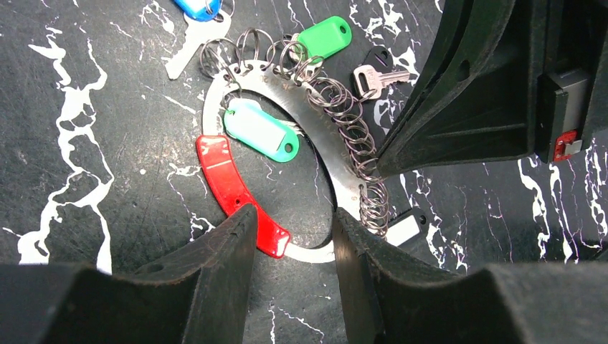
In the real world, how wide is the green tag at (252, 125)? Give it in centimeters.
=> About 2.2cm
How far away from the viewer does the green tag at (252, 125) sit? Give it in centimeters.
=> About 18.2cm
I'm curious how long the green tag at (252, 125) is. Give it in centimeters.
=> About 4.8cm
